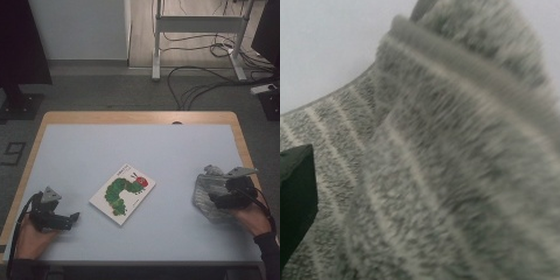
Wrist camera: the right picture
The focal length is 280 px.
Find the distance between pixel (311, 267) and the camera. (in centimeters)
9.3 centimeters

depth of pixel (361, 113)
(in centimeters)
14.5 centimeters

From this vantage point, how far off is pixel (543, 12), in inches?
8.2 inches

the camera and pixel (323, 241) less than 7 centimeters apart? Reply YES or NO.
NO

